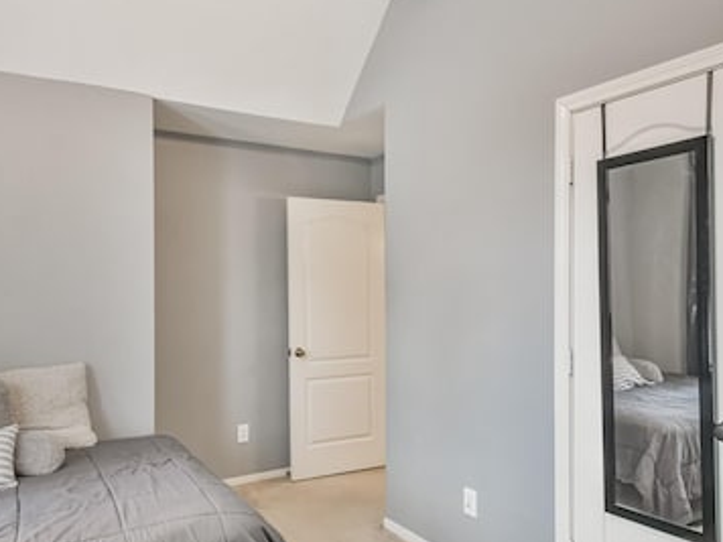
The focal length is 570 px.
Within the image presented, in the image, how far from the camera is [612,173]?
6.84ft

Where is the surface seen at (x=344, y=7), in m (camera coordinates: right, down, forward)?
(-0.11, -1.41, 3.11)

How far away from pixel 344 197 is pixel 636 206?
2.60 meters

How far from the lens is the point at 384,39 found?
324 centimetres

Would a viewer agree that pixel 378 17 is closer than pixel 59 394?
No

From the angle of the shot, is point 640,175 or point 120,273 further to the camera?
point 120,273

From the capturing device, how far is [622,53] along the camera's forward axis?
2.11 metres

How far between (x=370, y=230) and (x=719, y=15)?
2590 millimetres

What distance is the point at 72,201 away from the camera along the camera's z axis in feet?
9.09

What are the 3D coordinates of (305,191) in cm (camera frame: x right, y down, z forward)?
(-42, -57, 415)

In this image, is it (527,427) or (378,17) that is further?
(378,17)

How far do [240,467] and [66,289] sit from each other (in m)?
1.76

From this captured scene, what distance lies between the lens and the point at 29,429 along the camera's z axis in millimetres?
2421

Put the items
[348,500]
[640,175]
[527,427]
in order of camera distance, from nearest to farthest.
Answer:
1. [640,175]
2. [527,427]
3. [348,500]

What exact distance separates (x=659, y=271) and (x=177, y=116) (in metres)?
2.61

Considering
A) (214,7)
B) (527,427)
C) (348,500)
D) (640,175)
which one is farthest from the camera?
(348,500)

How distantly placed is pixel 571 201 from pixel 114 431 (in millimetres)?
2414

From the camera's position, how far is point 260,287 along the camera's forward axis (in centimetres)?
392

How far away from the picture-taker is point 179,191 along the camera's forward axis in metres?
3.62

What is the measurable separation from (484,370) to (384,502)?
1385 mm

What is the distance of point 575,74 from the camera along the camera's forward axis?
225 cm

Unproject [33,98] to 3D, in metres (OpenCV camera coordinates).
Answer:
(-1.61, -0.84, 2.69)

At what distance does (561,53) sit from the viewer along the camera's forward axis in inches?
90.7
